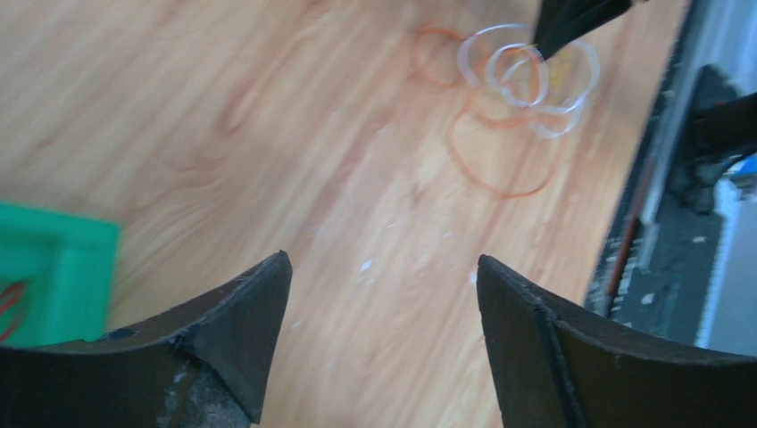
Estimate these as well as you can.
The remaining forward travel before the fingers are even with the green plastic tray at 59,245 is 4.1 centimetres.
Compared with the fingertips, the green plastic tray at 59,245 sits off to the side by 18.2 centimetres left.
